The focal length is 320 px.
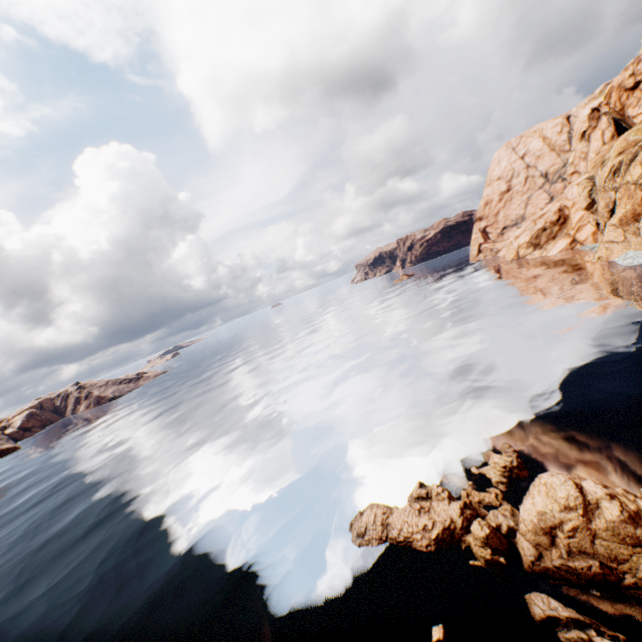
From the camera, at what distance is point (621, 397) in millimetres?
17906

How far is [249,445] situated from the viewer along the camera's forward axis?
31.3 m

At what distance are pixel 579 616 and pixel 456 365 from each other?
22053 mm

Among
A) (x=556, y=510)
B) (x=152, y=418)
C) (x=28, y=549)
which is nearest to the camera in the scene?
(x=556, y=510)

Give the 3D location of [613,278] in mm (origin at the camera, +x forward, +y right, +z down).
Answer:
(35969, 32765, -4777)

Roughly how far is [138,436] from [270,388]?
23.2 meters

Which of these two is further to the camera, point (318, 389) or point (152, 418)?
point (152, 418)

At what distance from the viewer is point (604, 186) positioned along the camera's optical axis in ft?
148

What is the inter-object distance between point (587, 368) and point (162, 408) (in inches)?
2690

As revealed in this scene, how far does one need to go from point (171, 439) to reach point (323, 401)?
2321 centimetres

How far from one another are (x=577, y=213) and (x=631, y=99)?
18.3 meters

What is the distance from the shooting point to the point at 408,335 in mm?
46031

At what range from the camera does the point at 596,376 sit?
20547mm

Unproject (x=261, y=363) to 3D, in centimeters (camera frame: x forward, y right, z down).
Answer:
(6994, -1300, 929)

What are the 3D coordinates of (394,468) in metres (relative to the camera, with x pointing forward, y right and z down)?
(19.70, 4.53, 9.08)

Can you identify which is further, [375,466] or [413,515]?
[375,466]

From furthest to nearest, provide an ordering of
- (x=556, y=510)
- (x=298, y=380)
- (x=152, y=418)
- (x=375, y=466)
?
(x=152, y=418)
(x=298, y=380)
(x=375, y=466)
(x=556, y=510)

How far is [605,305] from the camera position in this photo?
98.6 ft

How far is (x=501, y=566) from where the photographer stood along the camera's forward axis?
39.4 feet

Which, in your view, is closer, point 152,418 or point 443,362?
point 443,362

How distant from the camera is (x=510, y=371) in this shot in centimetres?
2538

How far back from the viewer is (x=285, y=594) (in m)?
14.5

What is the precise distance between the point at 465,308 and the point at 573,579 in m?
41.0
